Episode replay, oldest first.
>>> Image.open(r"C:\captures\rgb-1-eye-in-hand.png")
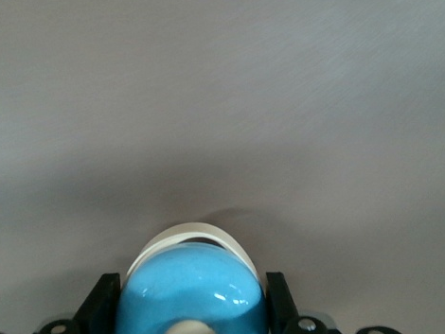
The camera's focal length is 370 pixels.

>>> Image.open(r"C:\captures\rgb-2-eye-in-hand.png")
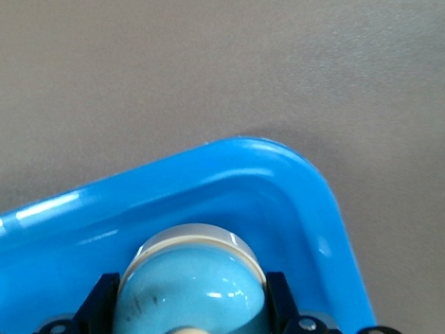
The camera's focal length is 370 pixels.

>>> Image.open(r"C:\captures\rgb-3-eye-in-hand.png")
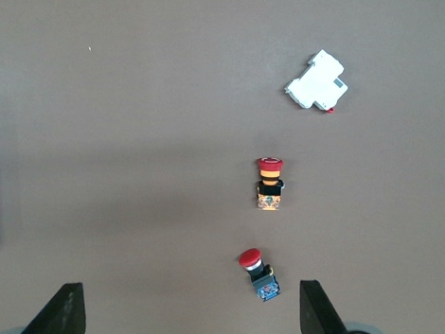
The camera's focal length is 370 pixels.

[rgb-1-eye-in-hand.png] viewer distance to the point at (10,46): 18 centimeters
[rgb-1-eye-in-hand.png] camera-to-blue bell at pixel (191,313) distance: 12 centimeters
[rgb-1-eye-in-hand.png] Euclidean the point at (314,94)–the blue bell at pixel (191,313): 11 centimeters
